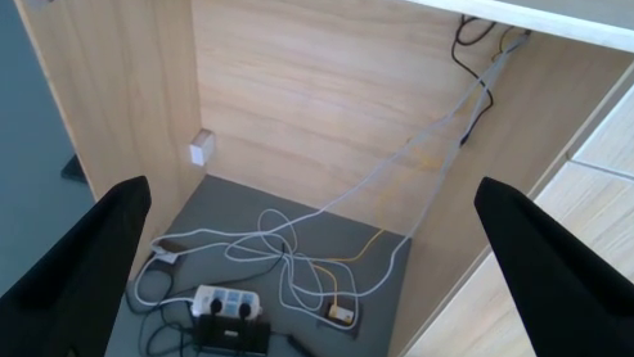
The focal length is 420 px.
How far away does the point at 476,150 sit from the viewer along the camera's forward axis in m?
0.911

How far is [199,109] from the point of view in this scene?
48.43 inches

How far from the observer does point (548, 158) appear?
55.7 cm

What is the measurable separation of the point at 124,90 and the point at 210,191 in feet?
1.773

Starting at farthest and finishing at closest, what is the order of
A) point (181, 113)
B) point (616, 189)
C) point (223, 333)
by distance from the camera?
point (181, 113), point (223, 333), point (616, 189)

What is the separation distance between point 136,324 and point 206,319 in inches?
7.23

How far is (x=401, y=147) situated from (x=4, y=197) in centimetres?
119.5

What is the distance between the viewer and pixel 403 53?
967mm

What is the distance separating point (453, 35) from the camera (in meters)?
0.908

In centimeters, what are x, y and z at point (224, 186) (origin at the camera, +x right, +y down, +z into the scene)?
(-29.6, 3.0, 138.2)

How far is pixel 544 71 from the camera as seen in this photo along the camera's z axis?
68.3cm

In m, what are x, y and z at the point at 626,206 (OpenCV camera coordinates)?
(0.364, 0.034, 0.532)

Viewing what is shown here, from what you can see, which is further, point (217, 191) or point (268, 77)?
point (217, 191)

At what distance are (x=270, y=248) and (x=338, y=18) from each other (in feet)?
2.147

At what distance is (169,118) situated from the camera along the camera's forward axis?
1078mm

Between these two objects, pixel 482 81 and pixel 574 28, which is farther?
pixel 482 81

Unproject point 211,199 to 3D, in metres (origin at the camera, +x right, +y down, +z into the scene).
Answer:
(-0.330, 0.069, 1.344)

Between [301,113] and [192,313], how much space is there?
1.963ft

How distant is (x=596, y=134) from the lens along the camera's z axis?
0.481 metres

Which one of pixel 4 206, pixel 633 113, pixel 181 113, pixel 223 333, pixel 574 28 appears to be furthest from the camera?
pixel 4 206

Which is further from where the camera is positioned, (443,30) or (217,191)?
(217,191)

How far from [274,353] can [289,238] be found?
0.349 meters

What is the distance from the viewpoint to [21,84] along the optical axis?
1.598m
